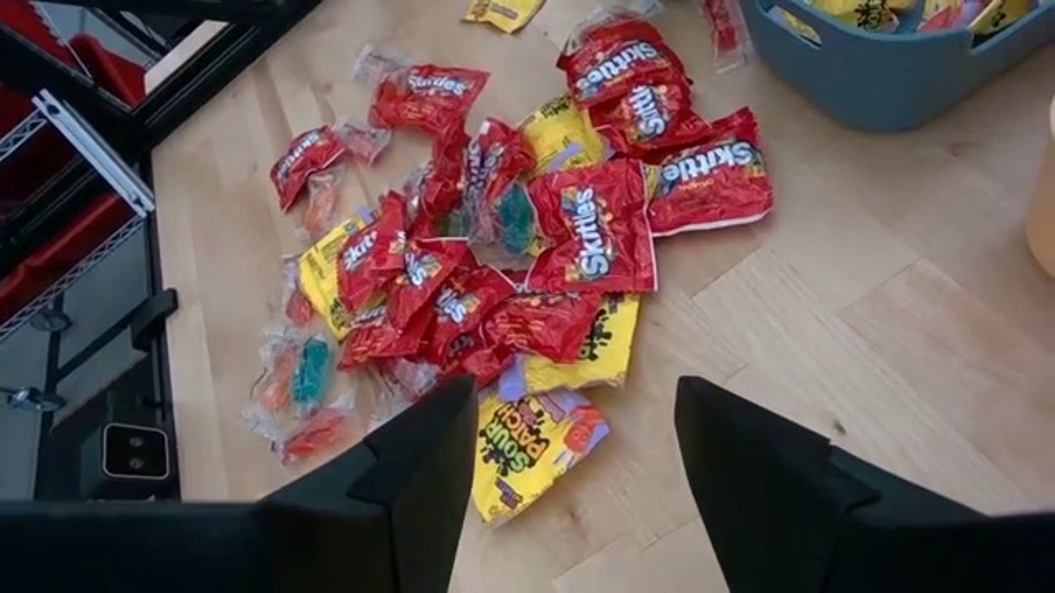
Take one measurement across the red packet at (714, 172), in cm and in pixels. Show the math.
Actual size ≈ 5.7 cm
Edge pixels: (658, 186), (762, 161)
Size in pixels = sqrt((762 - 658)^2 + (186 - 161)^2) = 107 px
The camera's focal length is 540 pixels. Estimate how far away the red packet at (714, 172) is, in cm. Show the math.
Distance = focal length * actual size / size in pixels = 540 * 5.7 / 107 = 28.8 cm
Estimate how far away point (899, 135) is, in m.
0.275
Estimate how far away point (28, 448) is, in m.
1.989
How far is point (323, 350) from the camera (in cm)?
37.5
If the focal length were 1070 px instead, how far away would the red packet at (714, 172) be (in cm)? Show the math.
Distance = focal length * actual size / size in pixels = 1070 * 5.7 / 107 = 57.0 cm
